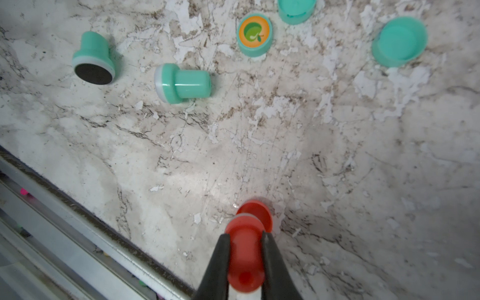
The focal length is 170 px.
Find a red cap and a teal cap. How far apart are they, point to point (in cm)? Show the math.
Red cap: pixel (242, 275), depth ≈ 7.3 cm
Teal cap: pixel (399, 44), depth ≈ 10.6 cm
Offset in the image plane ≈ 15.0 cm
Depth offset = 10.6 - 7.3 = 3.3 cm
Distance = √(offset in the image plane² + depth offset²) = √(15.0² + 3.3²) = 15.4 cm
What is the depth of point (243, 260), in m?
0.075
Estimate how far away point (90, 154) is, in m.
0.152
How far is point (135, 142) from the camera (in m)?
0.143
